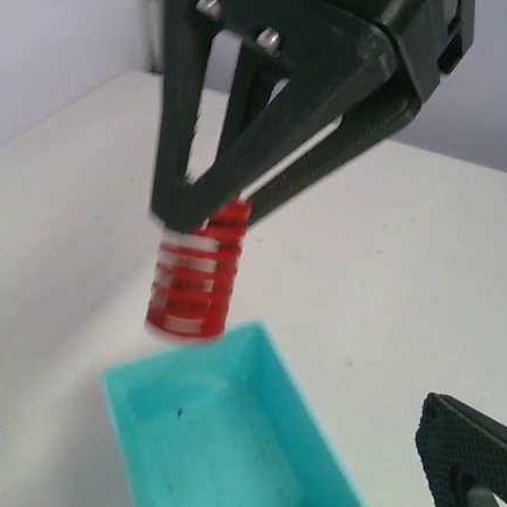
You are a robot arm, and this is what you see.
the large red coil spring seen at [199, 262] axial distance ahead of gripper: 47 millimetres
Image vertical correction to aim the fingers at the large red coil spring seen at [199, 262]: up
